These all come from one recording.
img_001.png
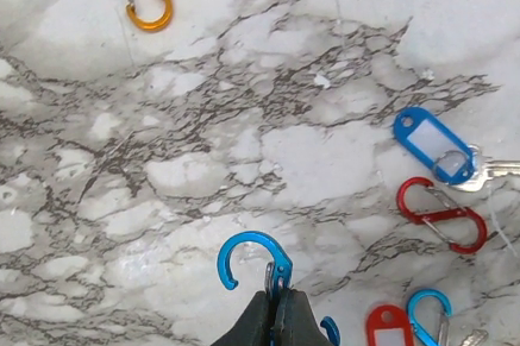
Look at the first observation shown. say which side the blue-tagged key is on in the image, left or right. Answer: right
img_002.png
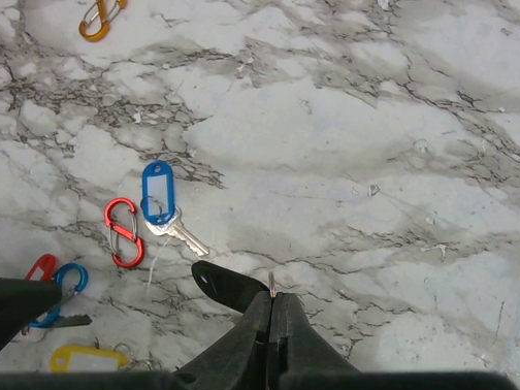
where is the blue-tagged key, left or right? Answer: left
